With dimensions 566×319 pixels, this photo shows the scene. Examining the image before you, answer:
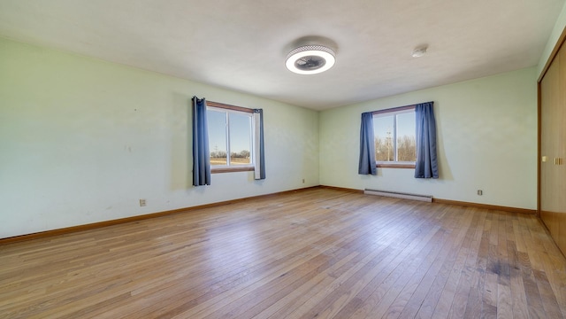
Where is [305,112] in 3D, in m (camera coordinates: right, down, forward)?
(0.67, -1.41, 6.20)

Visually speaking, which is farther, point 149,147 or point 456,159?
point 456,159

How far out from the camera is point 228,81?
3920 mm

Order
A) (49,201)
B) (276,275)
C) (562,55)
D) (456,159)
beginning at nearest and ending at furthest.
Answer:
(276,275) → (562,55) → (49,201) → (456,159)

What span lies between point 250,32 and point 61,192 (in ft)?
10.8

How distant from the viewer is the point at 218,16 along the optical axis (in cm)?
214

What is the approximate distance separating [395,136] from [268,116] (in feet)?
10.3

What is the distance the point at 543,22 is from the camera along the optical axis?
2.24 meters

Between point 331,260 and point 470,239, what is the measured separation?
1.81m

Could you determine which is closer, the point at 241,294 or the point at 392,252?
the point at 241,294

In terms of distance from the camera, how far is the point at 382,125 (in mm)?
5281

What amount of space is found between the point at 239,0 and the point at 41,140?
10.2 ft

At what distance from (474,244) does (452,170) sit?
2.35m

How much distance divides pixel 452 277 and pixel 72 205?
4.50 meters

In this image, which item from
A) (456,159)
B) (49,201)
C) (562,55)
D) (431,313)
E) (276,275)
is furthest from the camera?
(456,159)

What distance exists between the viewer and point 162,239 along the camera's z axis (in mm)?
2586

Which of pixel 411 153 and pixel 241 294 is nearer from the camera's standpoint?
pixel 241 294

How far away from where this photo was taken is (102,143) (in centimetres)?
311

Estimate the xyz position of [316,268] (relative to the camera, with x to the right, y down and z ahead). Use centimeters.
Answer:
(30, 98, 188)

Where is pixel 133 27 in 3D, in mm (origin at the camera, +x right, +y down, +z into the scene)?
(-1659, -1453, 2305)

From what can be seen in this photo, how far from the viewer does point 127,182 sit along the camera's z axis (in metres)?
3.31

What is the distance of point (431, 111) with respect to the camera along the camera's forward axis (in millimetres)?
4348

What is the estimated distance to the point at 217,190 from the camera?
14.2ft
